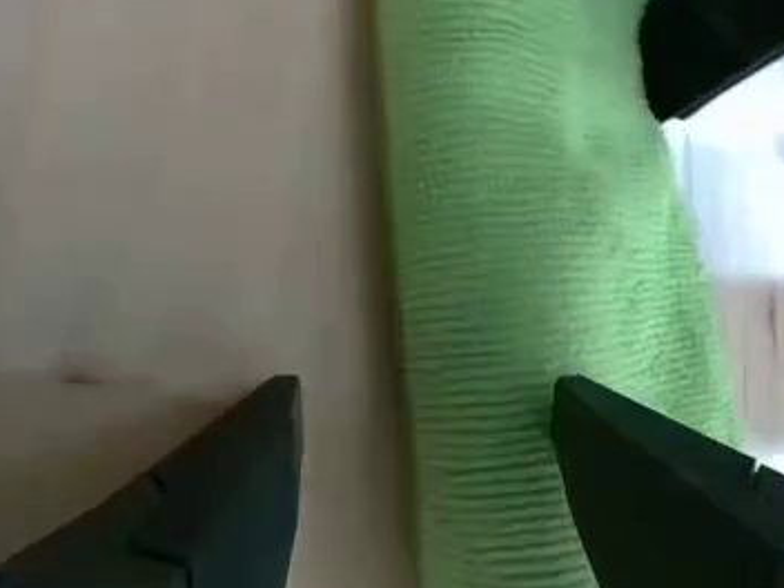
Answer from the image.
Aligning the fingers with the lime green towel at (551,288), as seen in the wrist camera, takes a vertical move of 0.015 m up.
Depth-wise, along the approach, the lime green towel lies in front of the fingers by 0.010 m.
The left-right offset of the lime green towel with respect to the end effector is 0.017 m to the right.
